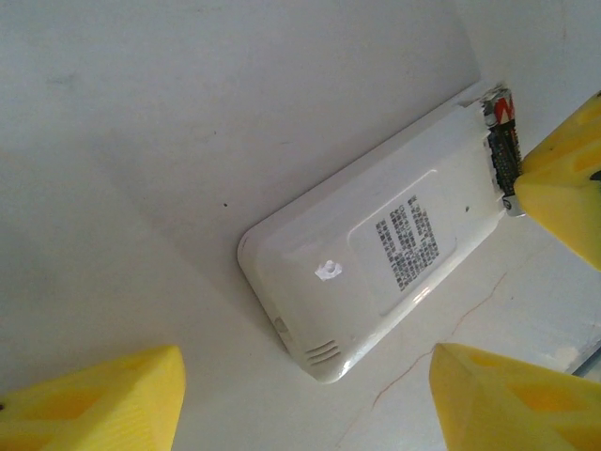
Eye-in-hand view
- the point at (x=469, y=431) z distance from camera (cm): 7.4
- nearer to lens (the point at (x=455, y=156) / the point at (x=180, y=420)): point at (x=180, y=420)
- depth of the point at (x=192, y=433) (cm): 10.6
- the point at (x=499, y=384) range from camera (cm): 6.8
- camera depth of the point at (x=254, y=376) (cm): 11.4
